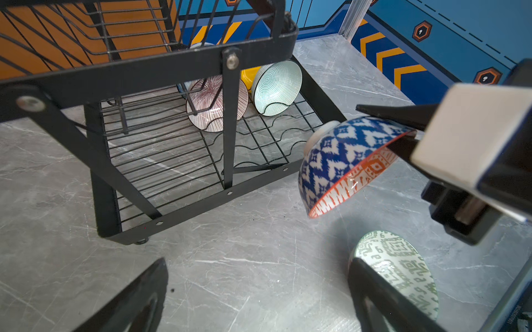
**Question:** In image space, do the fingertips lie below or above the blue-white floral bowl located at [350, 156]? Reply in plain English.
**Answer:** In the photo, the fingertips are below the blue-white floral bowl located at [350, 156].

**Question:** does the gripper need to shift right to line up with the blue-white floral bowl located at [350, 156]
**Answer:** Yes

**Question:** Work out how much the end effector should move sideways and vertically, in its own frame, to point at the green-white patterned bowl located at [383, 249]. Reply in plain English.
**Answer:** The in-plane displacement from the gripper axis to the green-white patterned bowl located at [383, 249] amounts to 20.2 centimeters right and 16.4 centimeters down.

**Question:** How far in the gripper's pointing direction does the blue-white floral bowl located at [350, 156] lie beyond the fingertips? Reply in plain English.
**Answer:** Along where the gripper points, the separation between its tips and the blue-white floral bowl located at [350, 156] is 6.1 centimeters.

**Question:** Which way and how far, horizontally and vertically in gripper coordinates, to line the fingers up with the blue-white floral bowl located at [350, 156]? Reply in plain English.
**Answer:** In the gripper's own frame, pointing the fingers straight at the blue-white floral bowl located at [350, 156] calls for a shift of 6.8 centimeters right and 3.1 centimeters up.

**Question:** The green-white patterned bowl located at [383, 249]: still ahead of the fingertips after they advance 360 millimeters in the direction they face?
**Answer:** No

